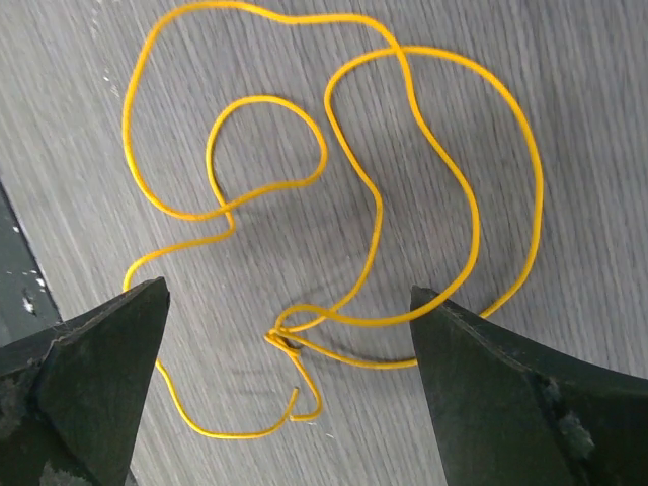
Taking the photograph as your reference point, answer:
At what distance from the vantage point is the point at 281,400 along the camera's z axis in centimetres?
19.1

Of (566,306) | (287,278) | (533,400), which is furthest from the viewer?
(287,278)

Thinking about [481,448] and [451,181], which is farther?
[451,181]

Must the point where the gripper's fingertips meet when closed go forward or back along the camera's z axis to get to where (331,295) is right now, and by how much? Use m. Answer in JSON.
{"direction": "forward", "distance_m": 0.020}

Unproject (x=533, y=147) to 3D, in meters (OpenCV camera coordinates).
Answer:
(0.063, -0.029, 0.136)

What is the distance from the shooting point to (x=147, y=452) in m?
0.23

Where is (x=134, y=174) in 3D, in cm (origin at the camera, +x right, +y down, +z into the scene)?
(-7.9, -2.8, 17.7)

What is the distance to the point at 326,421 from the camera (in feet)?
0.61

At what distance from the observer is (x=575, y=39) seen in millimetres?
126

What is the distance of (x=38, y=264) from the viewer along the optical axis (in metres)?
0.21

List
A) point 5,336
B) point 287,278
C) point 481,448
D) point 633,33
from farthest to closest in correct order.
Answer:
point 5,336, point 287,278, point 633,33, point 481,448

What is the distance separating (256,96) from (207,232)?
5.8cm

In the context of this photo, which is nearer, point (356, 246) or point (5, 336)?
point (356, 246)

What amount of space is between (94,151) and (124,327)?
103 millimetres

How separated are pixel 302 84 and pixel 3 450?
128mm

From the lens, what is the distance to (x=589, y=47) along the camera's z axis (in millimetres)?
125

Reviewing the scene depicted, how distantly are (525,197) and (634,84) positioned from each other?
40 millimetres

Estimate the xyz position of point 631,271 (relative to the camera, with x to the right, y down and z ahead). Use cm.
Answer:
(9.3, 0.9, 13.9)

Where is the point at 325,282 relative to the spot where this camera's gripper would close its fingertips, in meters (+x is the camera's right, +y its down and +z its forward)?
(0.013, -0.002, 0.019)

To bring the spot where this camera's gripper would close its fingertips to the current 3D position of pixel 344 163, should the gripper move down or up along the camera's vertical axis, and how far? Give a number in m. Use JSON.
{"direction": "up", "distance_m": 0.045}

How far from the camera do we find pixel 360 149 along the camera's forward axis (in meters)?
0.15

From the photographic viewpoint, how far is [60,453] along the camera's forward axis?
0.264ft

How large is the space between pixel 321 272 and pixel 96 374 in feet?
0.29

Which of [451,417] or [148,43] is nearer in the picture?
[451,417]

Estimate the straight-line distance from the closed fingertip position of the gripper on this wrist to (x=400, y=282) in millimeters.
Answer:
42

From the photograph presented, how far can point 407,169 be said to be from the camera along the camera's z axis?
0.485 feet

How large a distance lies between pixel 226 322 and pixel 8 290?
0.13 meters
